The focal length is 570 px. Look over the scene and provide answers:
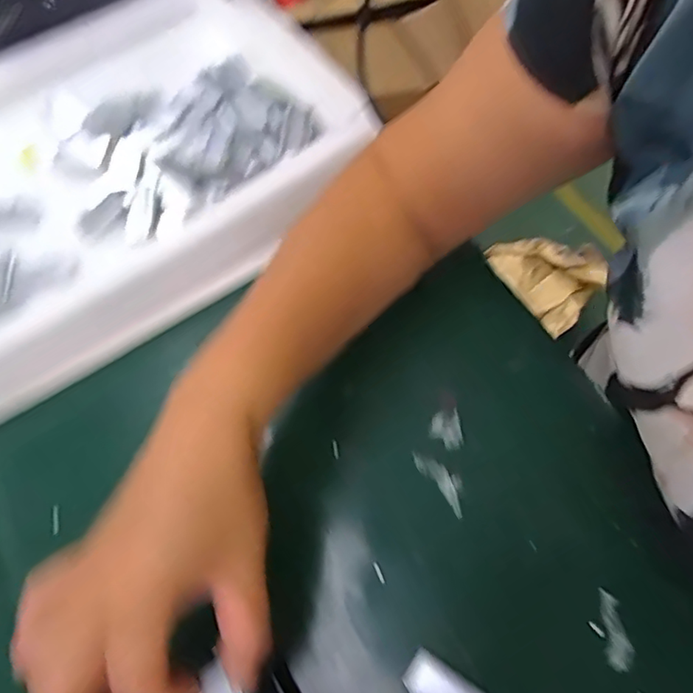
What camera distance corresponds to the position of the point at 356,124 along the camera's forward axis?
419 mm

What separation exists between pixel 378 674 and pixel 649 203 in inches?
9.71

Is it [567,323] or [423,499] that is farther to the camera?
[567,323]

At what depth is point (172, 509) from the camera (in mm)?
237

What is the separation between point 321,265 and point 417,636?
199mm

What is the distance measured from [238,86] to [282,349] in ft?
0.955

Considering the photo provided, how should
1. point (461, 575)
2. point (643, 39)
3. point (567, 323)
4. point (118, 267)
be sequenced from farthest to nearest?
point (567, 323), point (118, 267), point (461, 575), point (643, 39)

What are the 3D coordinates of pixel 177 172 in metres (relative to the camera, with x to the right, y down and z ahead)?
(-0.127, -0.130, 0.443)

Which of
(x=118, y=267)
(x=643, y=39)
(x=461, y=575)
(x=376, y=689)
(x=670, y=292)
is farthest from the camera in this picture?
(x=118, y=267)

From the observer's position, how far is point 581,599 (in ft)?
0.925

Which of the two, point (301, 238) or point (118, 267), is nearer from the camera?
point (301, 238)

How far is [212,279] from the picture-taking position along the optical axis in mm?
415

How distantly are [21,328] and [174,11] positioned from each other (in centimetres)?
34.8

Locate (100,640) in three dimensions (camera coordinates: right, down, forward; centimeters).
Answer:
(-9.6, 11.5, 22.2)

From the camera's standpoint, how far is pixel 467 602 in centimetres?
28.7

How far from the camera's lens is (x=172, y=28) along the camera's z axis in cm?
55.3

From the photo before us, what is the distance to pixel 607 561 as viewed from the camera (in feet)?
0.939

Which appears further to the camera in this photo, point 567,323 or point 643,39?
point 567,323

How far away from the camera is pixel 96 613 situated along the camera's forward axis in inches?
8.87

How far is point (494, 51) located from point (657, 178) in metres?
0.103

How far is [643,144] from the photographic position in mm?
214

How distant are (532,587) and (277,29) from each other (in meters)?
0.550

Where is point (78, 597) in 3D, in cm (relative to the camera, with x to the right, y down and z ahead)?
(-10.8, 10.2, 23.1)
